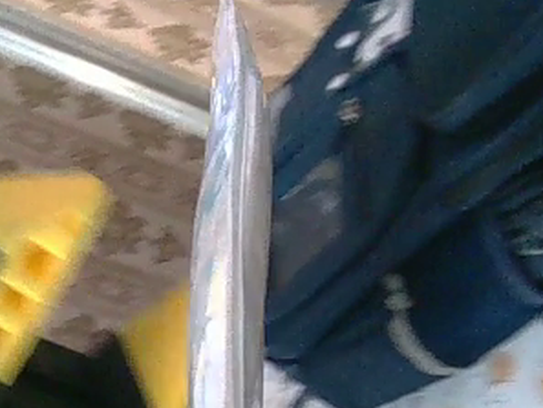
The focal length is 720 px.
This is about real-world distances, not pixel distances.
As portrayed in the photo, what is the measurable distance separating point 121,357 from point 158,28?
60.1 centimetres

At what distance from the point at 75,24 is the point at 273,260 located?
0.475 meters

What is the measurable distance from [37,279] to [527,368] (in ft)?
0.896

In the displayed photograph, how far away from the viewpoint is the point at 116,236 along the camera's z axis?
2.683 feet

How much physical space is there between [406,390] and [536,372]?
0.280 feet

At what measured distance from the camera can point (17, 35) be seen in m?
0.816

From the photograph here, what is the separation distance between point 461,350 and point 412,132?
4.72 inches

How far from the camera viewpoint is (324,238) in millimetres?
447

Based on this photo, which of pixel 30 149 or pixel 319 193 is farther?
pixel 30 149

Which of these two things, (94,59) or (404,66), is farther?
(94,59)

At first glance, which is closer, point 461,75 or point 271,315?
point 461,75

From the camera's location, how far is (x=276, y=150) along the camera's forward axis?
55.1 centimetres

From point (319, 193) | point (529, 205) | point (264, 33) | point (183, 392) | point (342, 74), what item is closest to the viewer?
point (183, 392)

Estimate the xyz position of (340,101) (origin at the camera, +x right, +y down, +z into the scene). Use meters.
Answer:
(0.045, -0.067, 0.495)

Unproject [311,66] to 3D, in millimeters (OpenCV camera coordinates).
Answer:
(32, -112, 613)

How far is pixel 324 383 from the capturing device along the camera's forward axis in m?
0.447

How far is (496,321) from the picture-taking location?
1.192ft

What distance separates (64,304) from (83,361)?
1.698 feet

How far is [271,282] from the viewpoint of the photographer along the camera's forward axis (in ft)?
1.584

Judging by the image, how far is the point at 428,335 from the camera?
0.387 metres

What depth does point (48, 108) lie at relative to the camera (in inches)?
32.86

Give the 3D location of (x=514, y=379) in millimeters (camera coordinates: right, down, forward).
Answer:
(127, 92, 377)

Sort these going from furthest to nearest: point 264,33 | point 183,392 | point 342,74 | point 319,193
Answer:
point 264,33 → point 342,74 → point 319,193 → point 183,392
